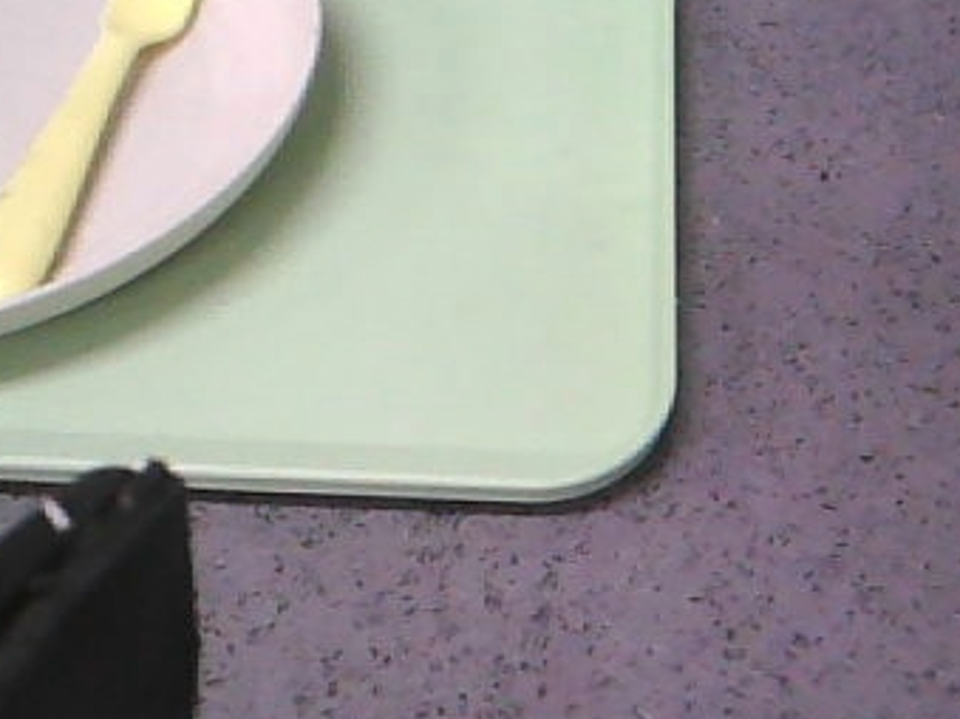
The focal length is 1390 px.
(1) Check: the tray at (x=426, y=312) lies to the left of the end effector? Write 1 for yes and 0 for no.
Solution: 1
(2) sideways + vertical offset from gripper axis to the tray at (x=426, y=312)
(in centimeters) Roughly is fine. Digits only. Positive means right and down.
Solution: (-5, 9)
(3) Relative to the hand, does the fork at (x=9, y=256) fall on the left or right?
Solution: left
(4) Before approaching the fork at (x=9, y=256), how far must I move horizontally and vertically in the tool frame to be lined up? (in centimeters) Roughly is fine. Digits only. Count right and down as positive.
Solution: (-16, 8)
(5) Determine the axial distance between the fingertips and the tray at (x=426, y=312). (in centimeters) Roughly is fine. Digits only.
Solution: 23
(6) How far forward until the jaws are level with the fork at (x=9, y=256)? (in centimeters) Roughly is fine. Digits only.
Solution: 25
